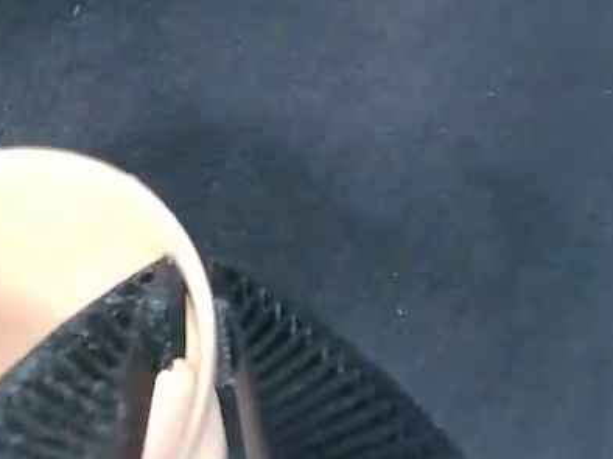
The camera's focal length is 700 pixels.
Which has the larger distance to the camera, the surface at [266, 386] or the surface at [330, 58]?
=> The surface at [330, 58]
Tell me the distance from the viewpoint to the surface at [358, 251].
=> Approx. 21.5 centimetres
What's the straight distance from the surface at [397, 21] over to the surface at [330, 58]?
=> Approx. 2.2 centimetres
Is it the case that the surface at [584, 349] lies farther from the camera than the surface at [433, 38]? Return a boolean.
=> True
